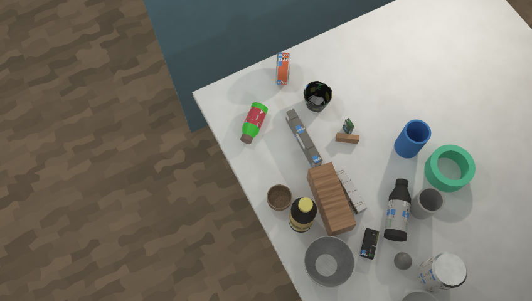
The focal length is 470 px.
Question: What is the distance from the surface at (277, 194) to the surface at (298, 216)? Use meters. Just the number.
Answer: 0.150

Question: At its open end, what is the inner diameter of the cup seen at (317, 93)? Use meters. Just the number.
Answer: 0.068

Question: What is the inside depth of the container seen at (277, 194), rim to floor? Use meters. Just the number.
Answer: 0.032

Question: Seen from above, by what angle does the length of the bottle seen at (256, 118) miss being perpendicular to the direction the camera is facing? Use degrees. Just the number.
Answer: 70

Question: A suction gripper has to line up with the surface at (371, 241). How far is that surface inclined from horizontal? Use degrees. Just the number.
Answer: 0

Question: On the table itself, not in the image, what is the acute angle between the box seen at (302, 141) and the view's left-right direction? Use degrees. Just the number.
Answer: 64

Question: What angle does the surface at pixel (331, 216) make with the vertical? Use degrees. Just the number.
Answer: 90

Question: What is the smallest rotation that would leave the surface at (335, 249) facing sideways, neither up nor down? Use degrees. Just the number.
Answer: 40

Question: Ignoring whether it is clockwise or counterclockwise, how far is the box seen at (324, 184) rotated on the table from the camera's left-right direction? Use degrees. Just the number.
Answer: 72

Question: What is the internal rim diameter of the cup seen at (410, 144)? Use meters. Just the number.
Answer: 0.054

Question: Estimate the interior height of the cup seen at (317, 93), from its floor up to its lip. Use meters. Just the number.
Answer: 0.056

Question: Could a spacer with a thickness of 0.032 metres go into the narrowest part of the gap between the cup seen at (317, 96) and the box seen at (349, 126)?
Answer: yep

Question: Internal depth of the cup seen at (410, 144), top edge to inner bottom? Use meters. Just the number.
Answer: 0.093

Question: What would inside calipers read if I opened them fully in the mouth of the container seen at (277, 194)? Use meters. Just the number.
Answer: 0.056

